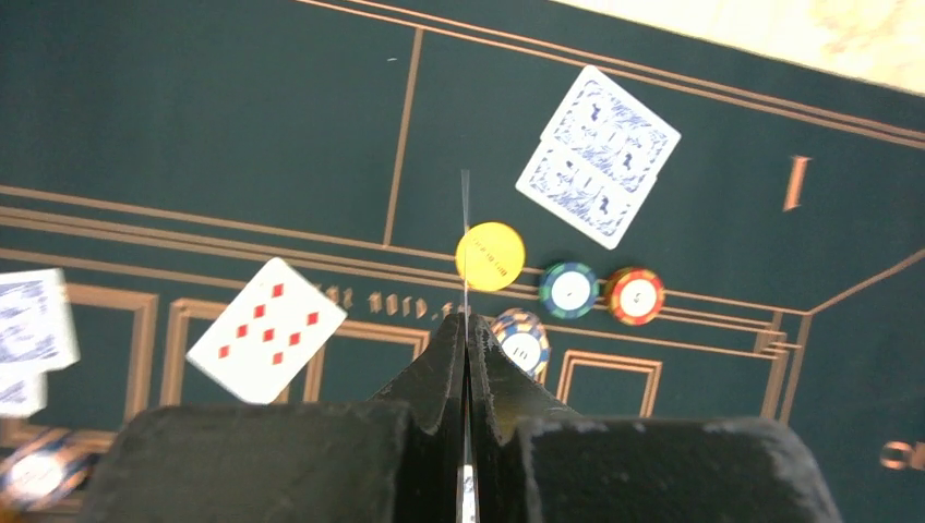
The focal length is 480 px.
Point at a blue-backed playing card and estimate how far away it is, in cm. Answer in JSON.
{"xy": [36, 324], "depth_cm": 30.4}
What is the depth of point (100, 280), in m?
0.31
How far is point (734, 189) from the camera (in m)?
0.36
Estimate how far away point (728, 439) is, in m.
0.03
